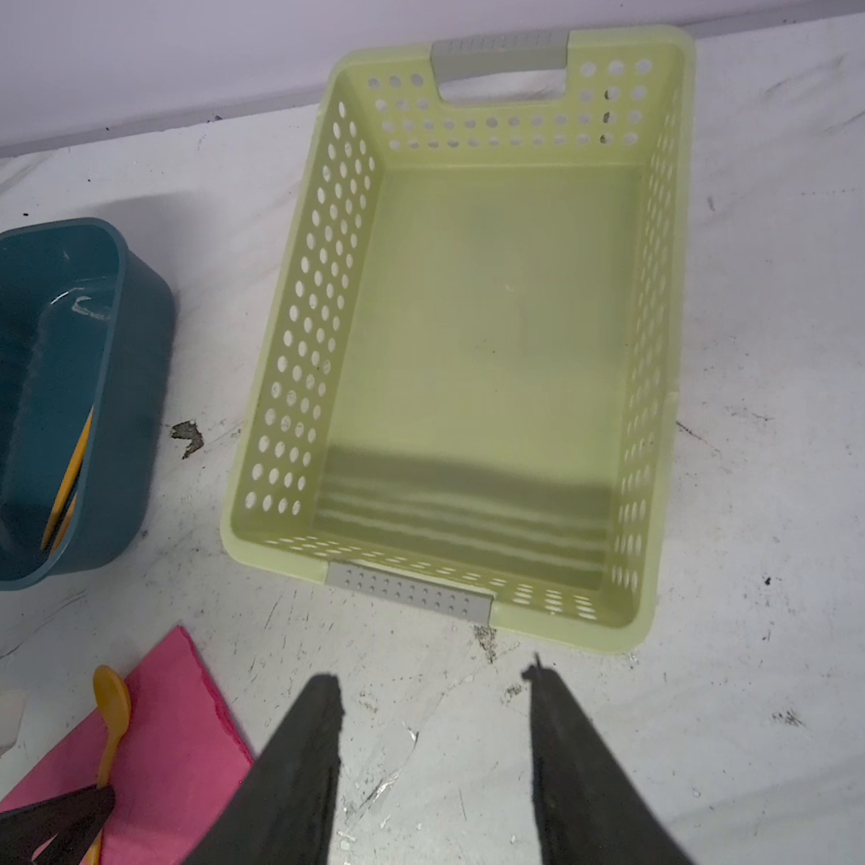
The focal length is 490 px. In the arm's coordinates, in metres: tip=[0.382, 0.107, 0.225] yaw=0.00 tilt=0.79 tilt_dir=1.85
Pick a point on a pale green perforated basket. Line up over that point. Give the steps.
Pale green perforated basket: pixel (297, 321)
Spot straight below the gripper: (498, 627)
Gap right in the picture ~ -0.114 m
Gap up in the picture ~ 0.157 m
Picture right, in the arm's axes = (cos(yaw), sin(yaw)) = (cos(0.00), sin(0.00)) = (1.000, 0.000)
Picture up, in the arm's axes = (-sin(yaw), cos(yaw)) = (0.000, 1.000)
Move = gap right * picture right + gap up * picture up = -0.114 * (1.000, 0.000) + 0.157 * (0.000, 1.000) = (-0.114, 0.157) m
New position = tip + move = (0.382, 0.107) + (-0.114, 0.157) = (0.268, 0.264) m
Length of the move = sqrt((-0.114)**2 + 0.157**2) = 0.194 m
Already lined up (within 0.02 m)? 0.194 >= 0.02, so no
